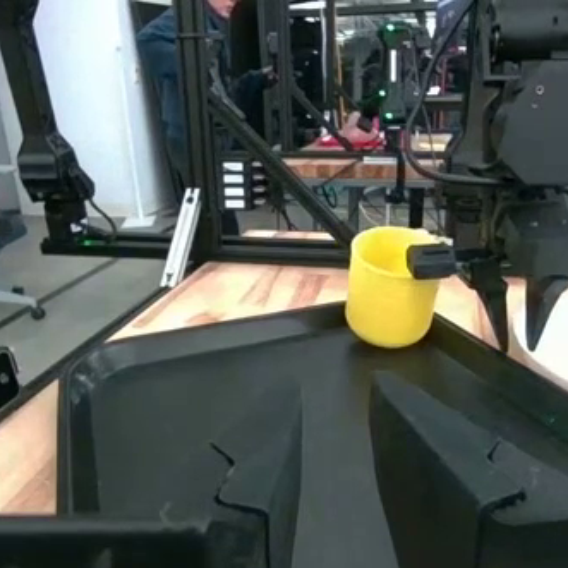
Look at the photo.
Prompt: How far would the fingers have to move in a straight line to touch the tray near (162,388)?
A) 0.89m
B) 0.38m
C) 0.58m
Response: B) 0.38m

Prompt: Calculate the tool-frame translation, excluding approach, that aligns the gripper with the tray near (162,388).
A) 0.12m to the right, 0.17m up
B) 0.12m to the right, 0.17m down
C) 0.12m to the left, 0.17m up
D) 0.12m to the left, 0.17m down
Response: D) 0.12m to the left, 0.17m down

